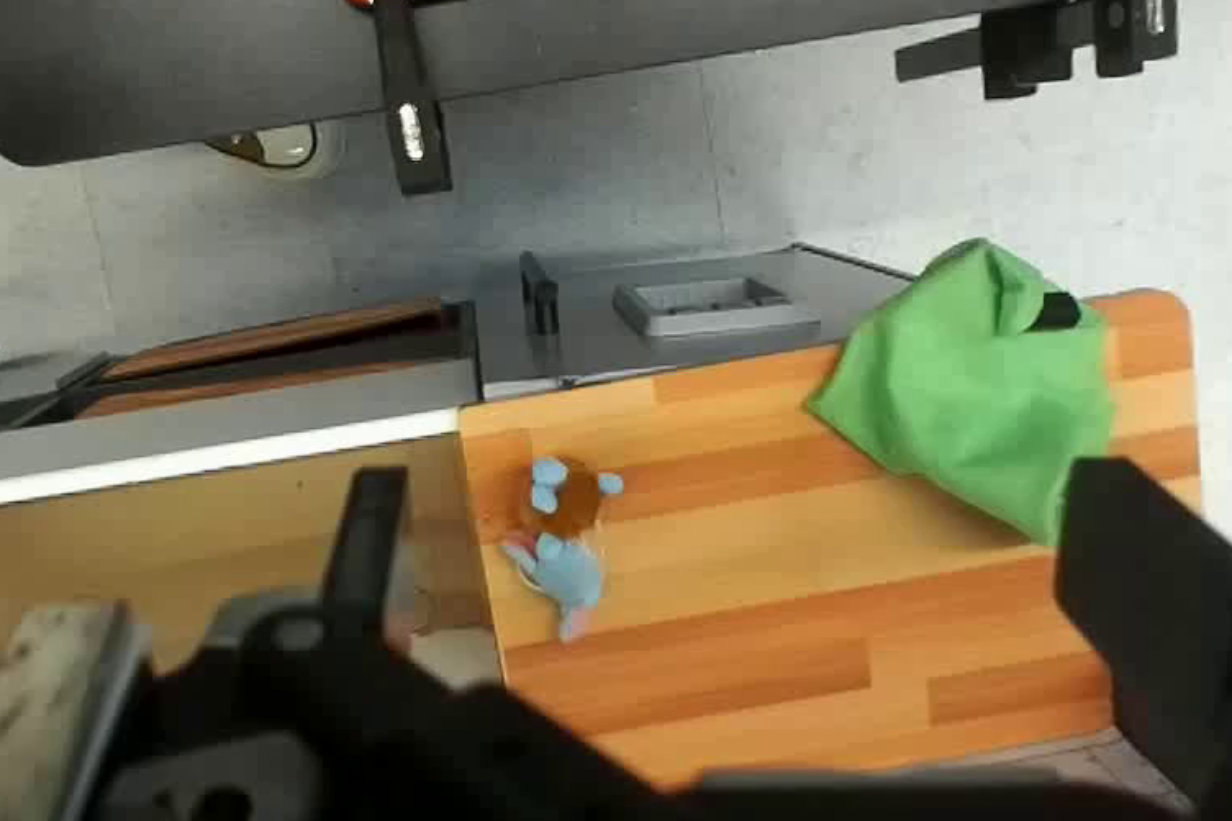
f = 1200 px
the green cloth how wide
0.131m
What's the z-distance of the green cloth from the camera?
0.597m
